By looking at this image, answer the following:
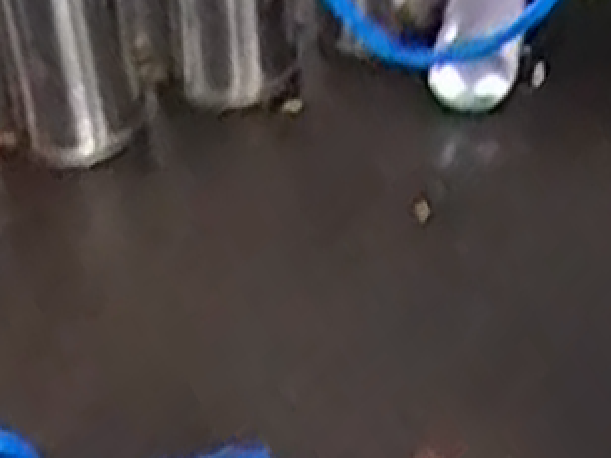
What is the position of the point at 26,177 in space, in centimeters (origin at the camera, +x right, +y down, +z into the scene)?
(-21.3, -3.9, 121.8)

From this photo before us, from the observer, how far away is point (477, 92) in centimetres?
124.9

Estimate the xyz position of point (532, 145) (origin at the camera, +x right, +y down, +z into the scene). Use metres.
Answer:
(0.176, -0.064, 1.214)

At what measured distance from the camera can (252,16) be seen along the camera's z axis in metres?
1.301

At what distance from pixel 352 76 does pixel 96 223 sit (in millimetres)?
308

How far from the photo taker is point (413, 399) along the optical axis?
0.965 meters

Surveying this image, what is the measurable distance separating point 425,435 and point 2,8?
463mm

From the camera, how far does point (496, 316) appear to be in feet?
3.403

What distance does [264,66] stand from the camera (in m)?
1.326

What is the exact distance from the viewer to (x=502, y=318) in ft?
3.394

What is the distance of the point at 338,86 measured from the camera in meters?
1.359

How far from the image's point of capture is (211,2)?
127.2cm

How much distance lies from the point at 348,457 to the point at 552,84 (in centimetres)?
47.4

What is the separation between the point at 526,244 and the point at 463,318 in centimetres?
10.2

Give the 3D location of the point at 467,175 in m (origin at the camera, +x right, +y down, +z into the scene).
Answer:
(0.124, -0.041, 1.203)

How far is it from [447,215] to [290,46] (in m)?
0.255

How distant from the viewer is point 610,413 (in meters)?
0.929

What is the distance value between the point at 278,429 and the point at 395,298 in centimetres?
16.7
